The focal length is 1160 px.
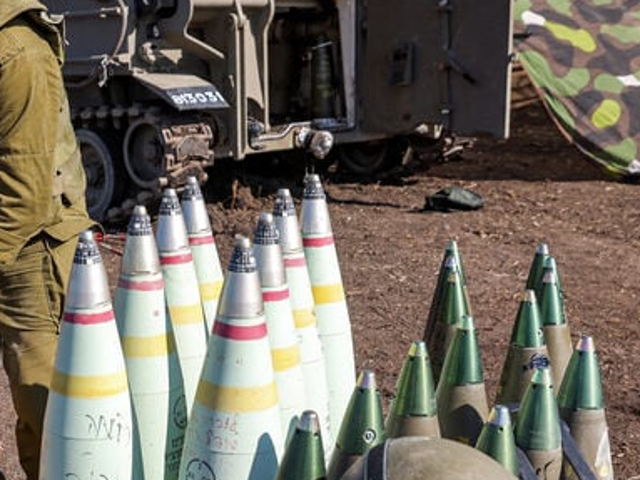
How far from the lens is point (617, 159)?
1031 cm

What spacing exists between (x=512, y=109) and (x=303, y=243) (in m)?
10.5

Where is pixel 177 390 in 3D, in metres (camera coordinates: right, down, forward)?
(-0.28, 0.30, 2.26)

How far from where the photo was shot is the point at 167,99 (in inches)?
313

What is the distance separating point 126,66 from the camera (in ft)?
26.8

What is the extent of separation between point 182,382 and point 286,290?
0.30 m

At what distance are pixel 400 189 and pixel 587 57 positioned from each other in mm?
1999

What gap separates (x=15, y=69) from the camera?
9.58 feet

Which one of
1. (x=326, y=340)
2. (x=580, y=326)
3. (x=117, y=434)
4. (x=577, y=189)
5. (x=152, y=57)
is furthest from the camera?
(x=577, y=189)

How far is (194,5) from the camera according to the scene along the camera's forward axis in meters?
8.21

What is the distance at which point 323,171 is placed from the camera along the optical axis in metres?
11.1

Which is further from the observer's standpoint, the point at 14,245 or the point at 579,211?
the point at 579,211

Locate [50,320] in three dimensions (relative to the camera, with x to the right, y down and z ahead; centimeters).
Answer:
(-74, 22, 315)

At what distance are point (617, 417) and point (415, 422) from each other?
10.2ft

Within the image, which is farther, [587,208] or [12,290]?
[587,208]

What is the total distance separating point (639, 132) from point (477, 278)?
3.85 metres

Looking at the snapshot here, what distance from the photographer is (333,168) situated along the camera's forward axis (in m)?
11.1

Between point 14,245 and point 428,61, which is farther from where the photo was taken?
point 428,61

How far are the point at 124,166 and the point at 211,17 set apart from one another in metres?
1.26

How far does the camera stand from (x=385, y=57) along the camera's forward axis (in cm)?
982

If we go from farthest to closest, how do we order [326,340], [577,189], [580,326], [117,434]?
1. [577,189]
2. [580,326]
3. [326,340]
4. [117,434]

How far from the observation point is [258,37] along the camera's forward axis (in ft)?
29.0

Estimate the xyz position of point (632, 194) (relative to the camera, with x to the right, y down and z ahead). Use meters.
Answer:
(2.51, -0.36, 9.97)
